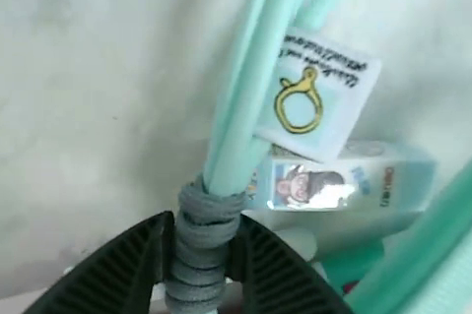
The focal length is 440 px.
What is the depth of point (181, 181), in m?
0.141
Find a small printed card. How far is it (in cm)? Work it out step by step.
Location: (324, 81)
Edge pixels: (292, 150), (336, 44)
Size in pixels = √((336 - 292)² + (150 - 44)²) = 115 px
True size ≈ 2.9 cm
Distance = focal length · true size / size in pixels = 440 · 2.9 / 115 = 11.1 cm
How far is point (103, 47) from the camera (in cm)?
12.9
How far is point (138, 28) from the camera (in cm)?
12.7
